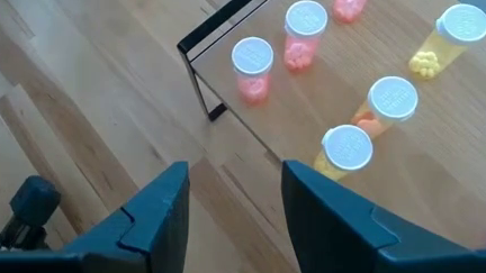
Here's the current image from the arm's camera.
The horizontal direction the yellow bottle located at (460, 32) must move in the image to reach the white cap located at (345, 142) is left.
Considering only the image's vertical axis, the way the white cap located at (345, 142) lies from the yellow bottle is down.
